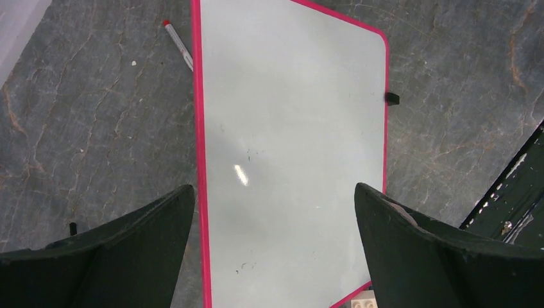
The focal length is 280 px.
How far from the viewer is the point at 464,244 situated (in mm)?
69

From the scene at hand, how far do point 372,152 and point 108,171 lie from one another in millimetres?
392

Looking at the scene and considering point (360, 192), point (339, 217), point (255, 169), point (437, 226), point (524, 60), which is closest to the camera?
point (437, 226)

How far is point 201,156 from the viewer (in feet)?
0.700

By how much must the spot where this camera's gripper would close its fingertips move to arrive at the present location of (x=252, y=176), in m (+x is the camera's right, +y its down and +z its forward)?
(-0.019, 0.000, 0.095)

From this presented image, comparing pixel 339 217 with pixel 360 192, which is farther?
pixel 339 217

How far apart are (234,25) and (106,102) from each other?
29.9cm

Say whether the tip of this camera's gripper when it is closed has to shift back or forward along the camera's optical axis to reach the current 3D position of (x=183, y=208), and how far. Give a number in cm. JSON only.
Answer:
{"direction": "back", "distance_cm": 1.9}

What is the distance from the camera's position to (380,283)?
11.1 cm

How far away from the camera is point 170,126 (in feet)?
1.376

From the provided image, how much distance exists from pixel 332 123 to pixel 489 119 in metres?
0.275

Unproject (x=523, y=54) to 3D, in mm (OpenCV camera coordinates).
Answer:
(359, -146, 399)

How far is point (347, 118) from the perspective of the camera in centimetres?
32.4

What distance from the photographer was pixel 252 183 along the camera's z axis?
24.5 centimetres

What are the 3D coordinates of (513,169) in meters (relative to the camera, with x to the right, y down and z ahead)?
(0.358, 0.022, 0.414)

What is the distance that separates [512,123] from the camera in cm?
40.9

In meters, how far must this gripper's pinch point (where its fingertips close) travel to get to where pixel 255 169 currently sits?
0.098

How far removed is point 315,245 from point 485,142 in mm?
315

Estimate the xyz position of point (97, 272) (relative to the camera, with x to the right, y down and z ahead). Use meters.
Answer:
(-0.044, 0.029, 0.068)

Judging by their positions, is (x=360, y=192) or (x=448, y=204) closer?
(x=360, y=192)

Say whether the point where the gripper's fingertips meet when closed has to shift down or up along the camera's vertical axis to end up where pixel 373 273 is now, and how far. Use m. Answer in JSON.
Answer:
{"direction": "down", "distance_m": 0.033}

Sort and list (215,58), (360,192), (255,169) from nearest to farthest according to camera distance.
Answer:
1. (360,192)
2. (215,58)
3. (255,169)

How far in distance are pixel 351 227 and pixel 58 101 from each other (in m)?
0.465

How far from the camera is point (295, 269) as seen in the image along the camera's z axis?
284mm

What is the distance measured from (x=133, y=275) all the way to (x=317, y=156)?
0.229 metres

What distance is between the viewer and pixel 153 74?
41.3cm
